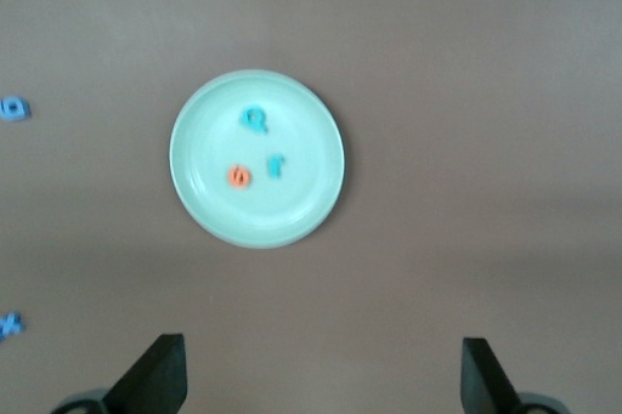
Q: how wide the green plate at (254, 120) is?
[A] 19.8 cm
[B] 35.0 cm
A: A
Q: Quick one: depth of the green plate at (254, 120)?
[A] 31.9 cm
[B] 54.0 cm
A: B
